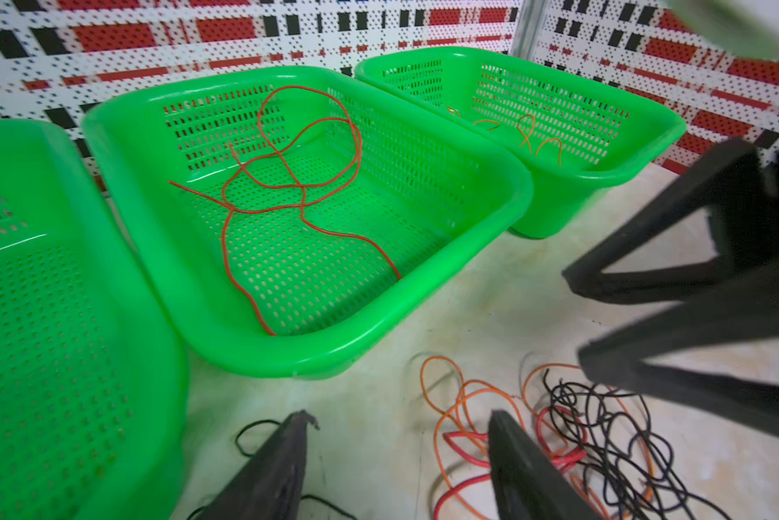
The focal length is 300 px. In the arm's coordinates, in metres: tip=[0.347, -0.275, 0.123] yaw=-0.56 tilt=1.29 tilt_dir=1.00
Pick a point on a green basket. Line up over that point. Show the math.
Green basket: at (80, 368)
Spot straight below the gripper: (387, 508)
Gap right in the image ≈ -0.221 m
Gap up in the image ≈ 0.074 m
Image right, in the arm's axes = (cos(yaw), sin(yaw)) = (cos(-0.56), sin(-0.56)) = (0.847, -0.531)
Image up, in the arm's axes = (-sin(yaw), cos(yaw)) = (0.531, 0.847)
Move = gap right × image right + gap up × image up = -0.221 × (0.847, -0.531) + 0.074 × (0.531, 0.847) = (-0.148, 0.180) m
Goal = tip + move = (0.347, -0.275) + (-0.148, 0.180) = (0.199, -0.095) m
Distance to move = √((-0.148)² + 0.180²) = 0.233 m
Lined up before moving (within 0.02 m)? 0.233 ≥ 0.02, so no
